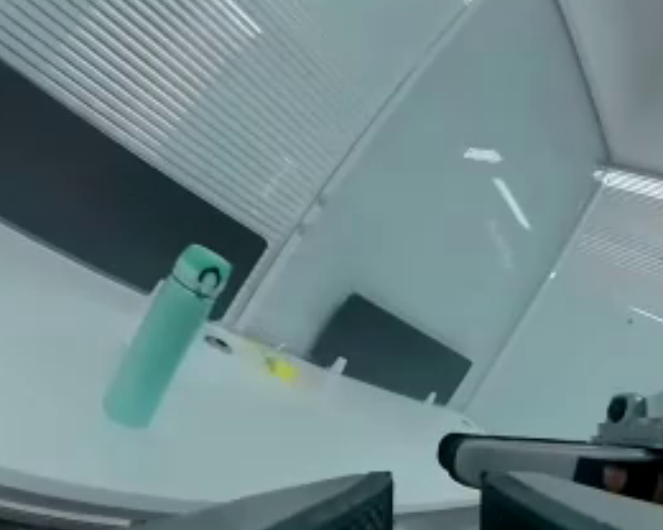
Is distance camera to the point at (x=590, y=396) smaller than 330 centimeters?
Yes
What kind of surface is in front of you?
A smooth white tabletop
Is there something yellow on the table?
Yes, there is a small yellow item on the table.
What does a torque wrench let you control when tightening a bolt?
How much turning force is applied
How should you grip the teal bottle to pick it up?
Close the jaws around its cylindrical body
Q: distance between the point at (x=345, y=276) and the cup near (x=149, y=342)?
75.8 centimeters
please estimate depth for the cup near (x=149, y=342)
43.7 centimeters
